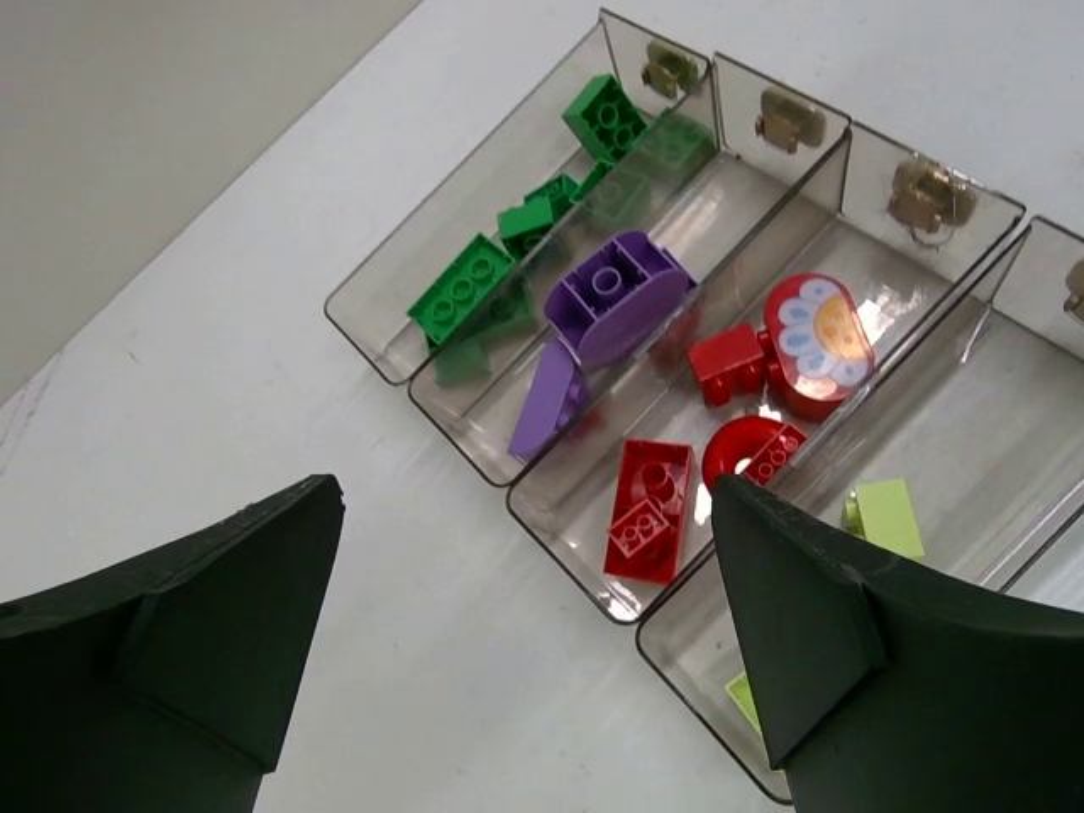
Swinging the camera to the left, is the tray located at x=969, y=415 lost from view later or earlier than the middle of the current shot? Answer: earlier
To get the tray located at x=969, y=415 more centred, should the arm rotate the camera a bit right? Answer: yes
